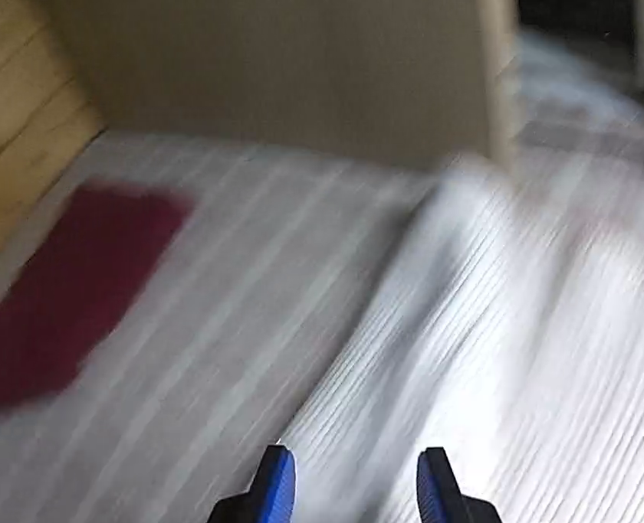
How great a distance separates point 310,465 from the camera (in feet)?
0.539

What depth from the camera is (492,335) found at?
0.574ft

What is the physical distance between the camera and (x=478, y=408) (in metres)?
0.161

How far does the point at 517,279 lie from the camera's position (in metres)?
0.189

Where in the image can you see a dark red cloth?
[71, 292]

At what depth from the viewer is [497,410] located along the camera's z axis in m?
0.159

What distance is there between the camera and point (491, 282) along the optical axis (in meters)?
0.188

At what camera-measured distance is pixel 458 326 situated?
0.584 feet

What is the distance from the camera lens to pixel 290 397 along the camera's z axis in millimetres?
192
